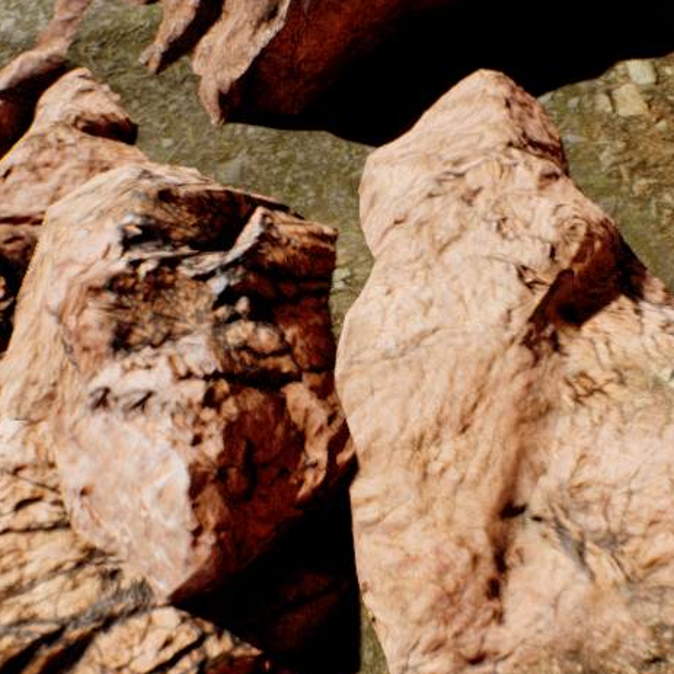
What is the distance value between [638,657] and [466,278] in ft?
37.5

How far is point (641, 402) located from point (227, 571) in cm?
1268

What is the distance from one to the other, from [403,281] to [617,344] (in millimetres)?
7648

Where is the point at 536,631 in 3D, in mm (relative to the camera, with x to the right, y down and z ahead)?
(5519, 7985, 13048)

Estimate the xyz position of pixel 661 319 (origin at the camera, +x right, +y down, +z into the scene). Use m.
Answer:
(11.17, -0.63, 15.12)

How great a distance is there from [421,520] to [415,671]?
3813 mm

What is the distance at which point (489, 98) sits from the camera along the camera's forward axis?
2082 cm

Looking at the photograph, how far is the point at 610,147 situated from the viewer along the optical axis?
21.0 meters

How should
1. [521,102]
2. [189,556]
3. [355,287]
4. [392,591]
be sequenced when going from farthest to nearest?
[521,102] > [355,287] > [392,591] > [189,556]

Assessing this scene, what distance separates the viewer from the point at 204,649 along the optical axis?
1357 cm

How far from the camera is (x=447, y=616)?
536 inches

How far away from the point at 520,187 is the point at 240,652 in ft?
57.3

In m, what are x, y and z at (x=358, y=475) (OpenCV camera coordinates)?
(0.79, 4.44, 15.62)

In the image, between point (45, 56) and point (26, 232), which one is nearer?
point (26, 232)

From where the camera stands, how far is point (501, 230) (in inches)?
648

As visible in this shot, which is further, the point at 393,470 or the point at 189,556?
the point at 393,470

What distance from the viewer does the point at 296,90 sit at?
24.9m

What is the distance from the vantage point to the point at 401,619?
45.7 feet

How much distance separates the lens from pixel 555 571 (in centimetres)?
1307

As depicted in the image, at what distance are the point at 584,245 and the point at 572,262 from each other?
2.49ft

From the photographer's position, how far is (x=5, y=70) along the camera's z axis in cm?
2844

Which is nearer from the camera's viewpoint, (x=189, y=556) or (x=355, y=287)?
(x=189, y=556)

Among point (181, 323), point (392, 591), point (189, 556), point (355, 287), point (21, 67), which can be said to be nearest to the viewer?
point (189, 556)
